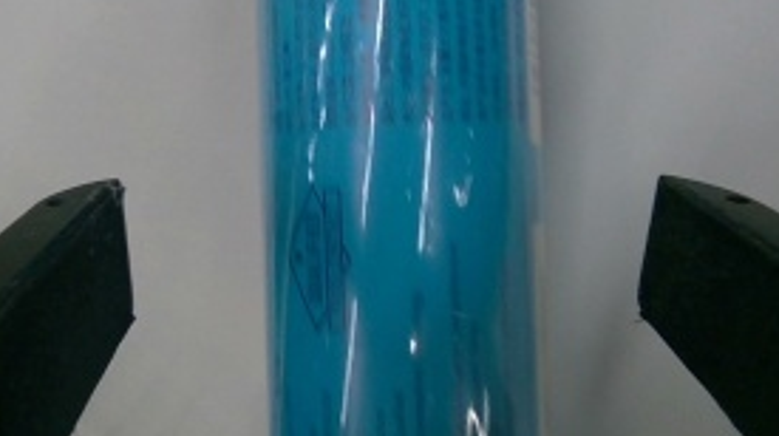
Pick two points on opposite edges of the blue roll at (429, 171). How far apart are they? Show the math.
Actual span ≈ 5.1 cm
Edge pixels: (268, 173), (537, 171)
Apparent span = sqrt((537 - 268)^2 + (173 - 171)^2) = 269 px
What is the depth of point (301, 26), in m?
0.112
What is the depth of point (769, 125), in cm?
13.5
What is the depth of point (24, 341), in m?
0.068
